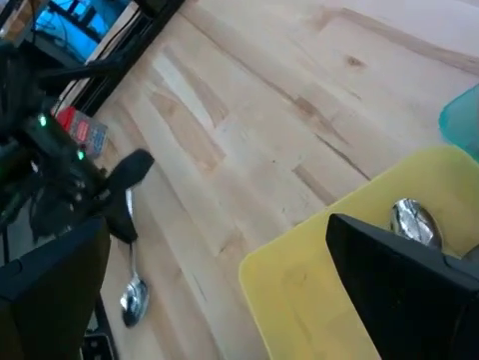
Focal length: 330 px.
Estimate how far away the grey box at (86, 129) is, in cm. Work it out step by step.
Real span ~ 9.4 cm
Endpoints: (67, 107), (103, 148)
Span in pixels = sqrt((103 - 67)**2 + (148 - 107)**2) = 55 px
Depth = focal length * real span / span in pixels = 330 * 9.4 / 55 = 56.4 cm
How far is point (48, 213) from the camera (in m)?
0.352
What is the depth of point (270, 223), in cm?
34.6
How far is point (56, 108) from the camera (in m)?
0.758
